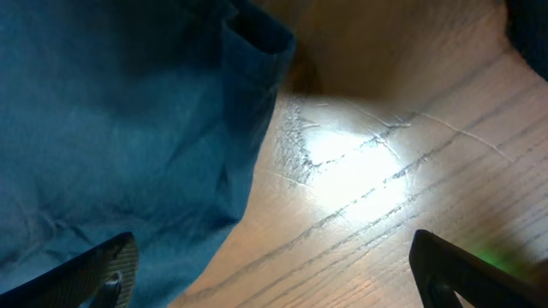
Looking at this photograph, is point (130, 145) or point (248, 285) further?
point (248, 285)

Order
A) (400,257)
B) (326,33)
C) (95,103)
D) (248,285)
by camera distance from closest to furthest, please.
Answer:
(326,33), (95,103), (400,257), (248,285)

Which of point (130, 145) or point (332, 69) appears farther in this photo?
point (130, 145)

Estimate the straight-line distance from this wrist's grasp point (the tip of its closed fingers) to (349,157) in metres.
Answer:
0.066

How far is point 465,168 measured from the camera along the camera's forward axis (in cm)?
13.2

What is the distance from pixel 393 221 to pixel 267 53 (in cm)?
10.9

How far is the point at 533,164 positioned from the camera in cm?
12.8

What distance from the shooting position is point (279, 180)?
0.483 ft

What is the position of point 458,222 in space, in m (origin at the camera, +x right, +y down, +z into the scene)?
(0.099, 0.037, 0.146)

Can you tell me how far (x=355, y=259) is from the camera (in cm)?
16.4

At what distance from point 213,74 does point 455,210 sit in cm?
13.9

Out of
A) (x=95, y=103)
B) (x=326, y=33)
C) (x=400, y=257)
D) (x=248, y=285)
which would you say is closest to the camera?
(x=326, y=33)

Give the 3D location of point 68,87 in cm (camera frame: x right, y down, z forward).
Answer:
(-9.7, -3.1, 13.2)

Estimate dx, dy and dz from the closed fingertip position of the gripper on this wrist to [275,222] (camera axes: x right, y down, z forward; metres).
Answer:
(0.002, 0.005, 0.065)

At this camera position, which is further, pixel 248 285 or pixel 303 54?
pixel 248 285

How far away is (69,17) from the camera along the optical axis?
118 mm

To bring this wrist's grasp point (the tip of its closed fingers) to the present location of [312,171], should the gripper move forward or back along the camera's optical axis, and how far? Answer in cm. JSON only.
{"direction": "forward", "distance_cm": 4.8}

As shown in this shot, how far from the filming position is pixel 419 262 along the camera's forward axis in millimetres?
91

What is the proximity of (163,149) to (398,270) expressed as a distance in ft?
0.496

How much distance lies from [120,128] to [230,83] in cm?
6.3

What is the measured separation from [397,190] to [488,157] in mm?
43

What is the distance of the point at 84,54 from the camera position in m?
0.125

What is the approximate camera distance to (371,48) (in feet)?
0.376

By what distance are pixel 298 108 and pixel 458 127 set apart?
7.3 centimetres

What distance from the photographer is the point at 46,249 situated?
0.176 meters

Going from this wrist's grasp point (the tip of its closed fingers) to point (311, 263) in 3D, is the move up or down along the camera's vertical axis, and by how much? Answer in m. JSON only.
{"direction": "down", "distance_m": 0.033}

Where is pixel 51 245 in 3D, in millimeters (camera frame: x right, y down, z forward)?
(-139, 59, 174)
